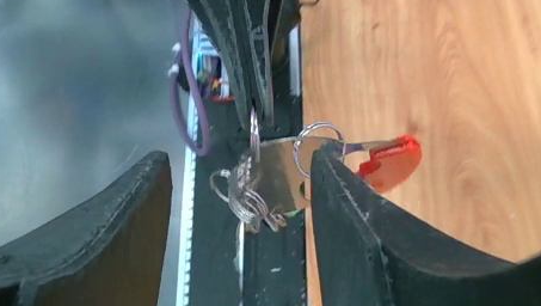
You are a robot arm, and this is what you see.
(1) I'd like to know which is nearer the camera: the spot at pixel x=417, y=85 or the spot at pixel x=68, y=30.
1. the spot at pixel x=417, y=85
2. the spot at pixel x=68, y=30
Solution: 1. the spot at pixel x=417, y=85
(2) Who's closer to the camera, the spot at pixel x=471, y=237 or the spot at pixel x=299, y=35?
1. the spot at pixel x=299, y=35
2. the spot at pixel x=471, y=237
Solution: 2. the spot at pixel x=471, y=237
(3) i need the depth for the spot at pixel x=40, y=104
1. 138 millimetres
2. 626 millimetres
3. 294 millimetres
Solution: 2. 626 millimetres
(4) Can you tell how far the spot at pixel x=311, y=4 is from the camera?
1. 1080 millimetres
2. 615 millimetres
Solution: 2. 615 millimetres
